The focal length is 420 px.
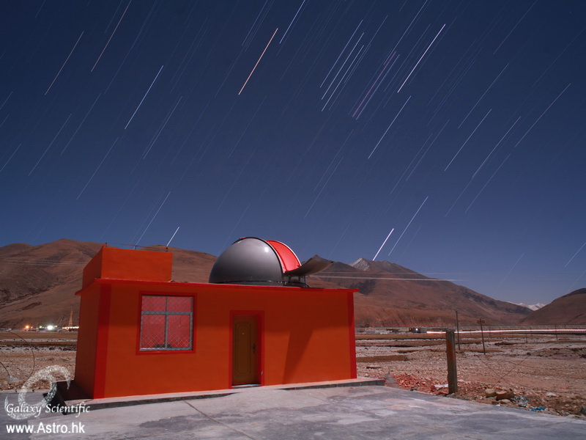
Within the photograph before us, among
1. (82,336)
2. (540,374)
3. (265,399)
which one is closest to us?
(265,399)

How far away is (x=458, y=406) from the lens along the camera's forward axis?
908 cm

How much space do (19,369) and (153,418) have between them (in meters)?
16.8

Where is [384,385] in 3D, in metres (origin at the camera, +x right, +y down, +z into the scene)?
(2.96, 5.32, 13.37)

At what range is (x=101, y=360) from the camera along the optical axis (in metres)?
9.65

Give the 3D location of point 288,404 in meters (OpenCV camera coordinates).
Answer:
(-0.11, 4.16, 9.38)

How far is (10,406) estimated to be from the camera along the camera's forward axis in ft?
30.6

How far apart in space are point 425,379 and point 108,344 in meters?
12.0

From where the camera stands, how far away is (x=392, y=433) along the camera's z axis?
673 centimetres

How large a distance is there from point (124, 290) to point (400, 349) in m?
34.7

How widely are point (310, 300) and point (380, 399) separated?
380cm

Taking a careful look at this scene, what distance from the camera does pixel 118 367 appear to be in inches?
387

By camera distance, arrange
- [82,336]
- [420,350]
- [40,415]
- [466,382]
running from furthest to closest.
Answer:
[420,350], [466,382], [82,336], [40,415]

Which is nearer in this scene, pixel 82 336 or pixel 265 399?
pixel 265 399

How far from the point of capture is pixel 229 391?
10.7 meters

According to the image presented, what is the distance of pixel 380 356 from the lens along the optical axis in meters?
31.0

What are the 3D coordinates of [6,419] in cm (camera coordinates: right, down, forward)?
(-558, 388, 810)

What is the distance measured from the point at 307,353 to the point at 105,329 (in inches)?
229

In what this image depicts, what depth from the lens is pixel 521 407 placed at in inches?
404

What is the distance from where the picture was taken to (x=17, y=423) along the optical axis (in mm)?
7645

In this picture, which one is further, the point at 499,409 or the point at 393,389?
the point at 393,389

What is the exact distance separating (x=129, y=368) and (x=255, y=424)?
13.6ft
